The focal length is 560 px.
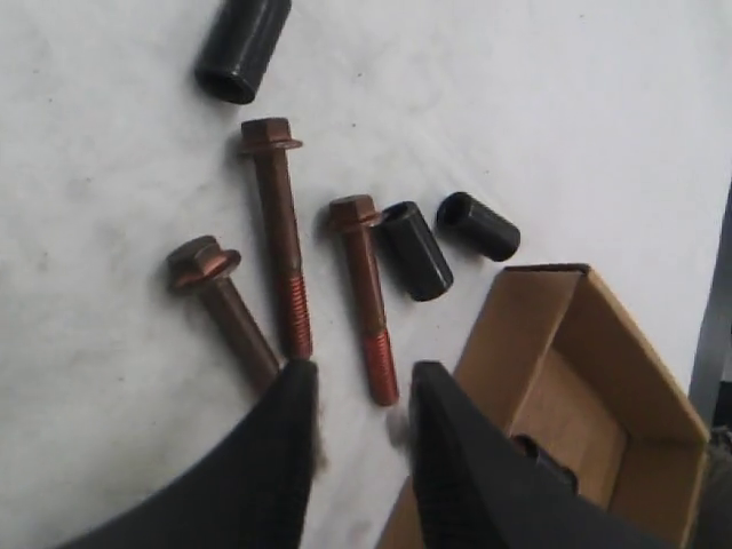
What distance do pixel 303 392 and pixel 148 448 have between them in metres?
0.064

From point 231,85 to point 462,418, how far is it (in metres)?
0.106

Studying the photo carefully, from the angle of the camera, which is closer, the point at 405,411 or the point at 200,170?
the point at 200,170

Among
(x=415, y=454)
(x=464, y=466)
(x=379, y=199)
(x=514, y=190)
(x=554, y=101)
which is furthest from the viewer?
(x=554, y=101)

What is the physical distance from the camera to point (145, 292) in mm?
142

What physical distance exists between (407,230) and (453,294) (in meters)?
0.044

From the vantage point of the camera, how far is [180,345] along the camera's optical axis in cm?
14.7

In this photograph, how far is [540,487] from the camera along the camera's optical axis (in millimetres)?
74

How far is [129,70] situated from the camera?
0.465ft

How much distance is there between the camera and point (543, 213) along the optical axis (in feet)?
0.841

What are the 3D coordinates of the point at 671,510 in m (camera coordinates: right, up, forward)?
(0.150, -0.129, 0.279)

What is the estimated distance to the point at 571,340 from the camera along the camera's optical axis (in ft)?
0.828

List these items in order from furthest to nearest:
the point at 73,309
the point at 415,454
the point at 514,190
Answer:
the point at 514,190 > the point at 73,309 > the point at 415,454

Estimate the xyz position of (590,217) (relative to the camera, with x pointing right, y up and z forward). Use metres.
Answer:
(0.112, 0.016, 0.283)

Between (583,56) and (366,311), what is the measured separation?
0.625 feet

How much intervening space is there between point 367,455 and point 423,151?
0.109 m

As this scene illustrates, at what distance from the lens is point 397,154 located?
19.9cm

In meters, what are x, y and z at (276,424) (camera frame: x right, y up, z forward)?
(-0.015, -0.028, 0.089)

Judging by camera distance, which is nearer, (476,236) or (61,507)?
(61,507)

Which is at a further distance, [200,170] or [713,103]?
[713,103]

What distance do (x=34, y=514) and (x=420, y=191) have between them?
14.7 centimetres

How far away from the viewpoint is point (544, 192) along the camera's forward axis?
0.845 feet

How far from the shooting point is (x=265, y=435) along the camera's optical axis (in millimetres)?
86
